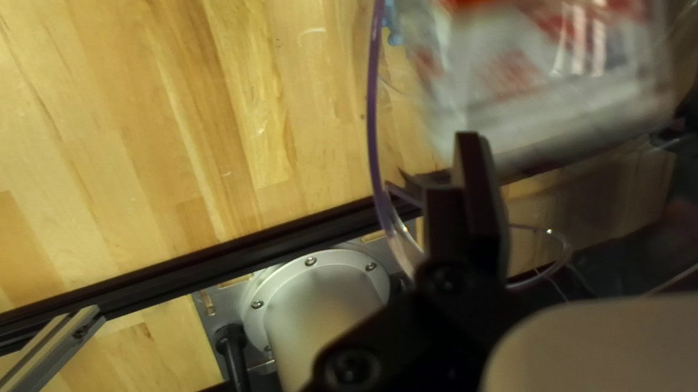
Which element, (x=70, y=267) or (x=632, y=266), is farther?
(x=632, y=266)

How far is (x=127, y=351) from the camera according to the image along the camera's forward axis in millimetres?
513

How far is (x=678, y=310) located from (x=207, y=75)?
14.07 inches

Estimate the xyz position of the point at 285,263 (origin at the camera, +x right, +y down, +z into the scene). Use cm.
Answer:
(-4.8, 5.2, 49.4)

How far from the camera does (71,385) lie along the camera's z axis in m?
0.52

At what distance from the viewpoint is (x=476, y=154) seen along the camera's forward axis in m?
0.13

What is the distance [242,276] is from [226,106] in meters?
0.15

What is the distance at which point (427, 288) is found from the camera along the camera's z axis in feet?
0.33

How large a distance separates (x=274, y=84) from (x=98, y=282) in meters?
0.19

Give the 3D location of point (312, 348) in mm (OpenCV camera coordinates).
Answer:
(-24, 104, 438)

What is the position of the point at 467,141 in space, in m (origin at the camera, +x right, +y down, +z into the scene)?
(0.025, -0.012, 0.132)

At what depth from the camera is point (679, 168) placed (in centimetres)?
60.0

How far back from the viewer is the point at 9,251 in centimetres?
42.6

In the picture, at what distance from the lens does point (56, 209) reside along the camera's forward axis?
0.42 m

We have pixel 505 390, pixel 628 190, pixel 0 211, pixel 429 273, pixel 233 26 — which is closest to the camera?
pixel 505 390

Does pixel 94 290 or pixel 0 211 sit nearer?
pixel 0 211

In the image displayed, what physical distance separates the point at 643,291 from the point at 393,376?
691mm

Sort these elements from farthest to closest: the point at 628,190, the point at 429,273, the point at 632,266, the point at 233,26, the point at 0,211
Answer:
the point at 632,266 → the point at 628,190 → the point at 0,211 → the point at 233,26 → the point at 429,273

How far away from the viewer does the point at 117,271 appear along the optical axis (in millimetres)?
465

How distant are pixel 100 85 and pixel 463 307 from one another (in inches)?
13.26

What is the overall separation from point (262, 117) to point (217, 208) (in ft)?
0.26

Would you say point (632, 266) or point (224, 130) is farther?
point (632, 266)

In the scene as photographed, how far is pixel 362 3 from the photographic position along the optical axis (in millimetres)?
398
